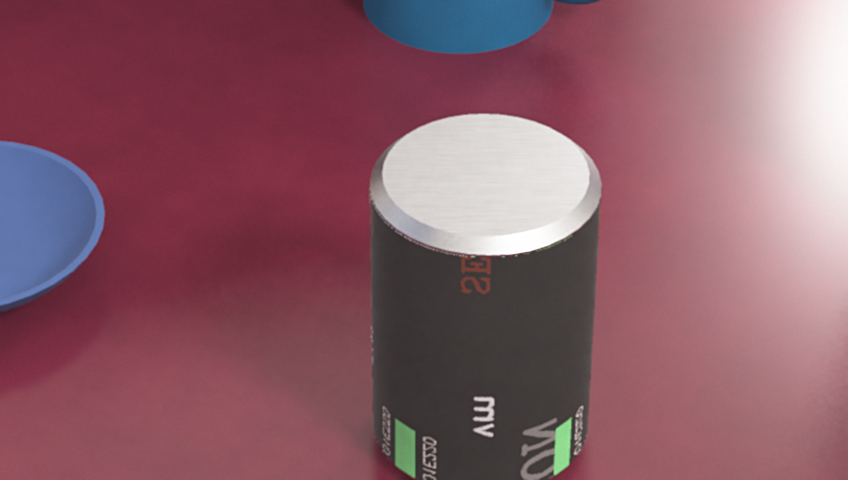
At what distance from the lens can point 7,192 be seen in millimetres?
956

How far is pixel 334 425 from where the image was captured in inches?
33.99

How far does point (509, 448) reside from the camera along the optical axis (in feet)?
2.684

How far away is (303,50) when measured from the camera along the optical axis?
1.049 m

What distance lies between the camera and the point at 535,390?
807 mm

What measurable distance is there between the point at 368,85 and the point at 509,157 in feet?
0.774

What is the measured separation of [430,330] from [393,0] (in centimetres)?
28.4

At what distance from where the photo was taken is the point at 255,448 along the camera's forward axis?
85.4cm

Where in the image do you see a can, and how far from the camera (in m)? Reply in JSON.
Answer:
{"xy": [483, 299], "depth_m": 0.778}

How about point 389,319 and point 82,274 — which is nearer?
point 389,319

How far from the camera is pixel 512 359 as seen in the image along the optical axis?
2.607ft

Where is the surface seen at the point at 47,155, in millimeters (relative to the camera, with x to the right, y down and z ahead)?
(-144, -32, 953)

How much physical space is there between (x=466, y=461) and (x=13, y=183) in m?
0.238

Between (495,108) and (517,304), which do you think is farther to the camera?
(495,108)

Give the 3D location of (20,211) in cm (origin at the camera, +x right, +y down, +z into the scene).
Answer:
(-15.4, -1.1, 95.2)

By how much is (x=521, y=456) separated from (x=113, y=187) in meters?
0.234

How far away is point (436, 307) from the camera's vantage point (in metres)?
0.785

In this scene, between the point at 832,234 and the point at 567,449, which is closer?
the point at 567,449
